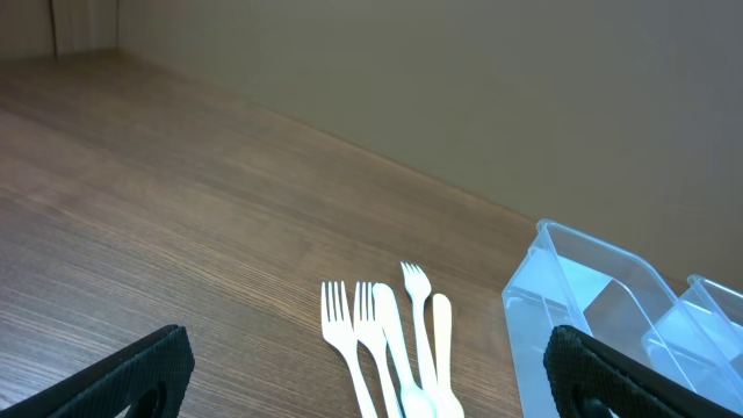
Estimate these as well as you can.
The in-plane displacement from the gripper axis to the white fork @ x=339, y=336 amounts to 0.026 metres left and 0.153 metres down.
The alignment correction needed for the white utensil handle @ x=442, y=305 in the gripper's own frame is 0.069 metres right and 0.175 metres down.
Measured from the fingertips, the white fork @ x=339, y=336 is 0.221 metres away.
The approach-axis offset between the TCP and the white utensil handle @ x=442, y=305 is 0.219 metres.
